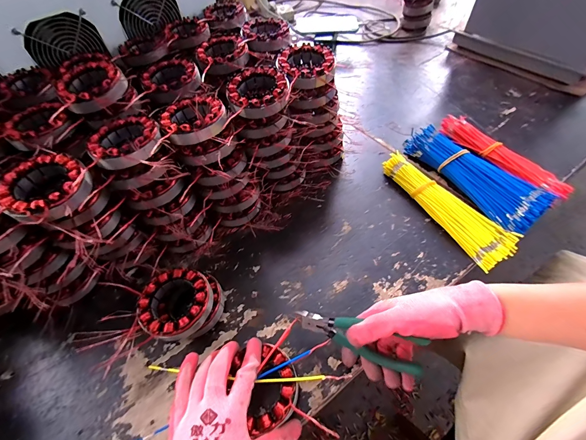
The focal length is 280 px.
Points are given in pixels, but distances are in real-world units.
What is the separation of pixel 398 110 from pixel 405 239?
34.9cm

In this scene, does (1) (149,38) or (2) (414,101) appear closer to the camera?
(1) (149,38)

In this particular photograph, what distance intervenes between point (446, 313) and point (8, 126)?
1.922 ft

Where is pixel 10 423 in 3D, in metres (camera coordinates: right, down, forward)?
(-0.335, 0.241, 0.338)

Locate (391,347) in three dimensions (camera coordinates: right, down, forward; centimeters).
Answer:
(11.6, 15.0, 33.5)

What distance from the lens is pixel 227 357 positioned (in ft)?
1.021

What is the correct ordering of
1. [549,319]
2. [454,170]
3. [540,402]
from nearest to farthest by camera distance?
[549,319], [540,402], [454,170]

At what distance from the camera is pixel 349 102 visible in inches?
26.69

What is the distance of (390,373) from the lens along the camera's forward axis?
1.020 ft

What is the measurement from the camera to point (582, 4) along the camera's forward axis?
1.897 feet

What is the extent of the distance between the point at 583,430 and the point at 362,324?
1.019 ft

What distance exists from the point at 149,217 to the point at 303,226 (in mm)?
235

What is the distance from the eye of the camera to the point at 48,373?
0.371 meters

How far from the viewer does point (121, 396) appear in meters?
0.345

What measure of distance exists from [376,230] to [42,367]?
1.657 ft

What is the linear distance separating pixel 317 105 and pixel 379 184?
18.3 centimetres

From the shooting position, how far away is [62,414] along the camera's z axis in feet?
1.110

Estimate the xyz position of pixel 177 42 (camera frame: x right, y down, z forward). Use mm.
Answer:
(-213, -326, 525)

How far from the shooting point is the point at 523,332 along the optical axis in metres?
0.274

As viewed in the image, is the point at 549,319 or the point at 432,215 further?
the point at 432,215

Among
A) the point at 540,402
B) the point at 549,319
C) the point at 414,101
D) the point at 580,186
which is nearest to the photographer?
the point at 549,319

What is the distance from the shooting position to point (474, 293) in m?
0.277

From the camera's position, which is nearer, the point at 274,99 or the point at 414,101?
the point at 274,99
